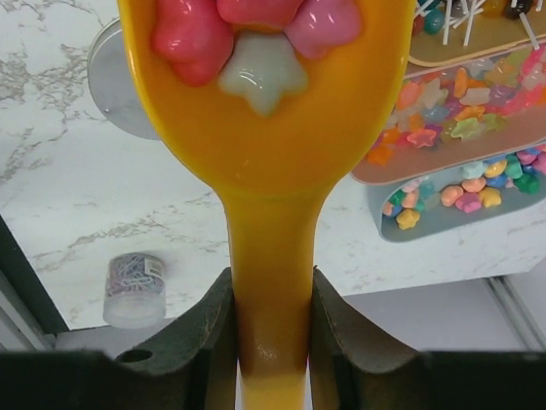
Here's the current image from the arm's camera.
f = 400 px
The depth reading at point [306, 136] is ninety-six millimetres.
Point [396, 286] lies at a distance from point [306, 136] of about five hundred forty-three millimetres.
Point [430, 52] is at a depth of two hundred forty-eight millimetres.
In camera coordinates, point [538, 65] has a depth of two hundred ninety-seven millimetres.
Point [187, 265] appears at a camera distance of four hundred thirty-seven millimetres.
